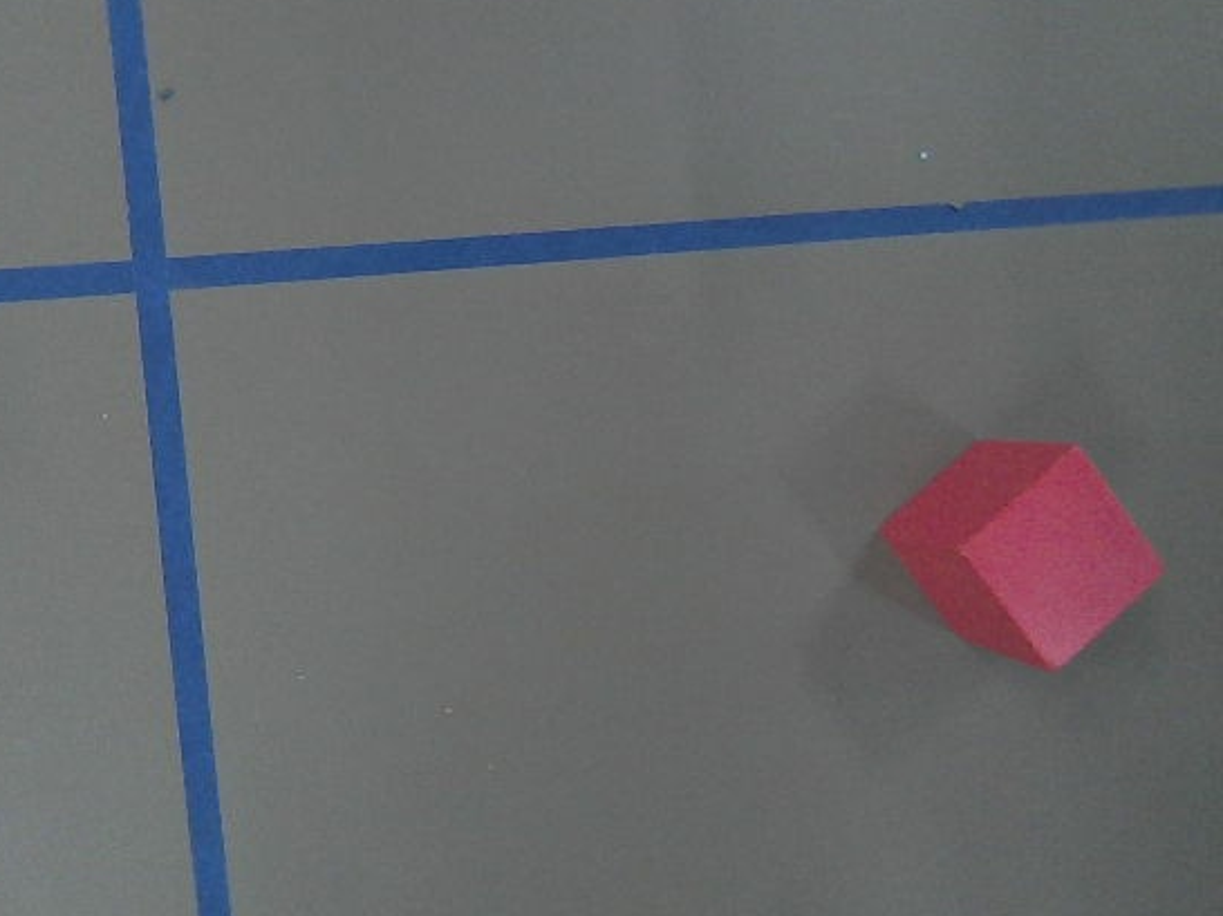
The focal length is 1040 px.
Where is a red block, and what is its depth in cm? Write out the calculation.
Pixel: (1022, 543)
Edge pixels: (951, 463), (1098, 632)
Span in the image = √((1098 − 951)² + (632 − 463)²) = 224 px
Real span ≈ 7.1 cm
Depth = focal length × real span / span in the image = 1040 × 7.1 / 224 = 33.0 cm
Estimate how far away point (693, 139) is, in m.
0.36
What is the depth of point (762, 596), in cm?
36.4
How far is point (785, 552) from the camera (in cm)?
36.5
